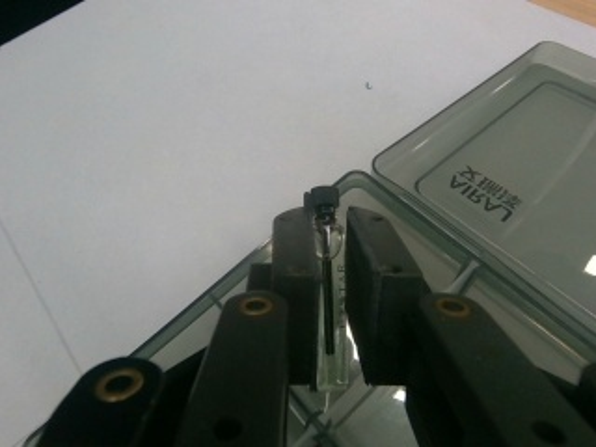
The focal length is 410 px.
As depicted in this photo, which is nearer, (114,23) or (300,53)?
(300,53)

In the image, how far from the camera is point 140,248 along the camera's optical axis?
0.180 metres

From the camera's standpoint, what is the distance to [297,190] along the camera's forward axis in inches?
7.36

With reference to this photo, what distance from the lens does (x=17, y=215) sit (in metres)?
0.196

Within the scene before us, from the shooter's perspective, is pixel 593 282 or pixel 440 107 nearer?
pixel 593 282

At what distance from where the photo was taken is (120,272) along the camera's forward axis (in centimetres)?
17.5

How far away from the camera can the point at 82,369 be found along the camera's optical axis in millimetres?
155

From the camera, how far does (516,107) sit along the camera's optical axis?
0.195m

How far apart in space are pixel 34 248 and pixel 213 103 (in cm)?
11.5

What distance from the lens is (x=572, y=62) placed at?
20.5 centimetres

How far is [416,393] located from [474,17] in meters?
0.235

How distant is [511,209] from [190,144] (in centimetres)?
15.3

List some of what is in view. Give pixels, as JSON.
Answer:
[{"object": "small glass vial", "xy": [330, 306]}, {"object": "clear grey plastic box", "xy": [546, 196]}]

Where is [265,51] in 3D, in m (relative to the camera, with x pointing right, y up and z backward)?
(-0.019, 0.102, -0.238)

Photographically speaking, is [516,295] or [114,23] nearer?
[516,295]

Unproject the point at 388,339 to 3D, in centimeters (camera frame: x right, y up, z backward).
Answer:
(1.7, -2.2, -7.6)

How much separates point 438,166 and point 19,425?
19.8 centimetres

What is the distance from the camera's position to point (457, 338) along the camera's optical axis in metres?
0.063
